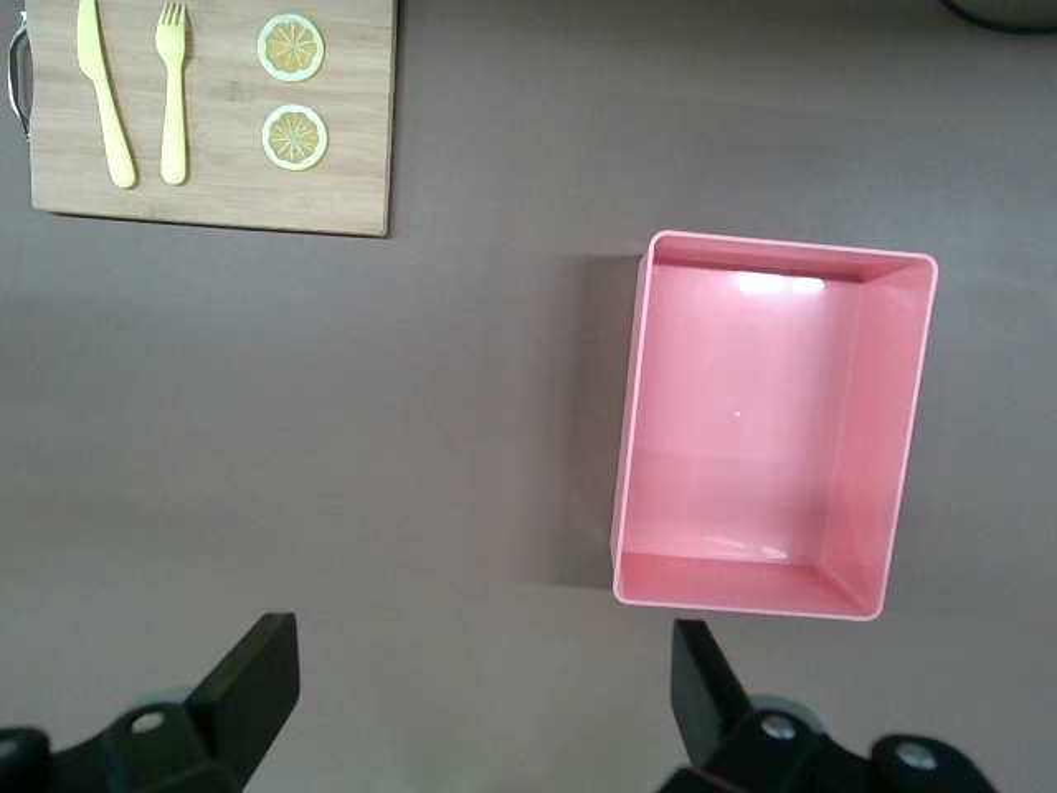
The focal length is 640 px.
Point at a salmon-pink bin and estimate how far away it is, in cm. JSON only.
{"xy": [780, 351], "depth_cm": 62.6}
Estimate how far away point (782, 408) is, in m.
0.634
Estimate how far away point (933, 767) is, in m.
0.092
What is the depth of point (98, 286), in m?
0.615
